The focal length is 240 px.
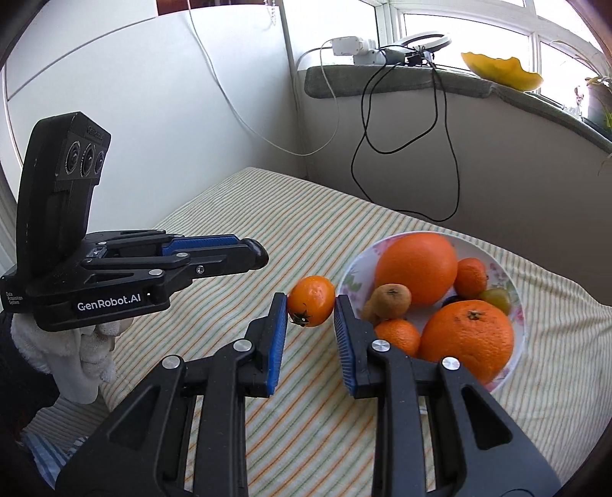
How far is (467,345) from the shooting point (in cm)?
10.5

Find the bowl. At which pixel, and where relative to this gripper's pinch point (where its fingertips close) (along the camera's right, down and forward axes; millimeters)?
[354, 273], offset (41, -7, 79)

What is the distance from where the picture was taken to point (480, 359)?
9.7 cm

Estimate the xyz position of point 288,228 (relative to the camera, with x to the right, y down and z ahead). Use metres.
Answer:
(-0.025, -0.018, 0.315)

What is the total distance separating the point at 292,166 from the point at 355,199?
0.34m

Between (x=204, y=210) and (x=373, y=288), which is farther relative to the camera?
(x=204, y=210)

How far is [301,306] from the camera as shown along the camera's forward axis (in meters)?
0.11

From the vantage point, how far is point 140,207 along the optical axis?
357 millimetres

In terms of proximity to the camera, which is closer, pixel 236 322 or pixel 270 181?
pixel 236 322

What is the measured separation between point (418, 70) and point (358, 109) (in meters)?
0.17

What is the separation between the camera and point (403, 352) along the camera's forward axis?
0.238ft

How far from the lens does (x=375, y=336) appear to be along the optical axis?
8.6 centimetres

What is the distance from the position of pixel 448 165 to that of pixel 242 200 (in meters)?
0.40

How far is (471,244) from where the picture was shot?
0.672 ft

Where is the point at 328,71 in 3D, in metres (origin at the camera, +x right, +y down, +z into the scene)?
(0.048, -0.389, 0.434)

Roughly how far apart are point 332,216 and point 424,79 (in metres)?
0.32

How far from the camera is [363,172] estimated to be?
21.55 inches

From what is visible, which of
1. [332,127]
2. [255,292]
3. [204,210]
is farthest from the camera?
[332,127]
